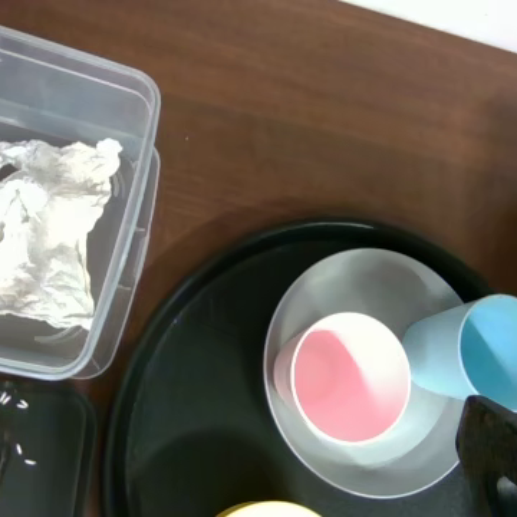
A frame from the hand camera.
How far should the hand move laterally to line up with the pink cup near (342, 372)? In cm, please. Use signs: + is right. 6.7
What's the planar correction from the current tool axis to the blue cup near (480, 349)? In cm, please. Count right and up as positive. (18.1, -14.0)
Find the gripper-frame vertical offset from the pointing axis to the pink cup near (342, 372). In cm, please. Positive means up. -12.2
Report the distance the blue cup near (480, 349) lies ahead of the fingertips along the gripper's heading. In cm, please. 21.0
